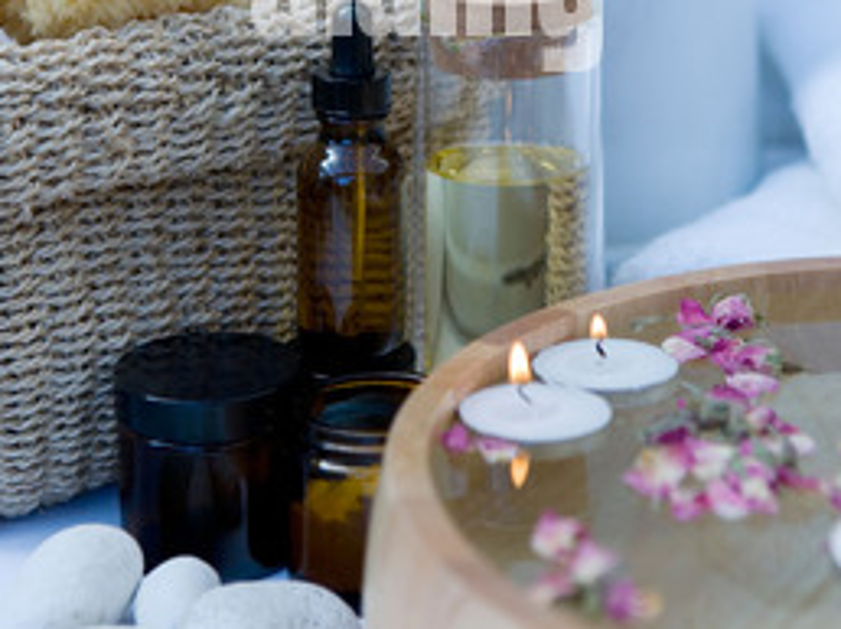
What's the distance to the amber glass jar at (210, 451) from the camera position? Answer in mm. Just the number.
812

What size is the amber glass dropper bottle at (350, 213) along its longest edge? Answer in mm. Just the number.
117

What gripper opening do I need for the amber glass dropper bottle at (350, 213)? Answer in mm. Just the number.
32

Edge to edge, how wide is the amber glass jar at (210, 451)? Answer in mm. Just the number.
52

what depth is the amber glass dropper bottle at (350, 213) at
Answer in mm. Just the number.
874

